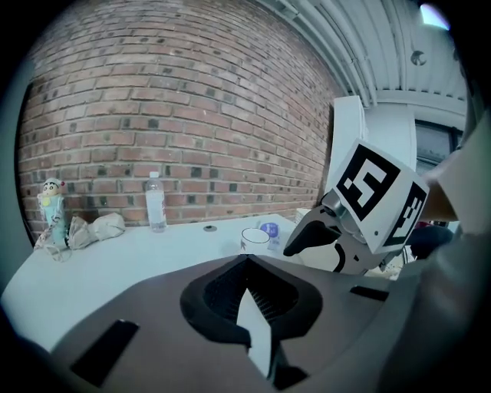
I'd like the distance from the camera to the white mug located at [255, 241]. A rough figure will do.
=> 33 cm
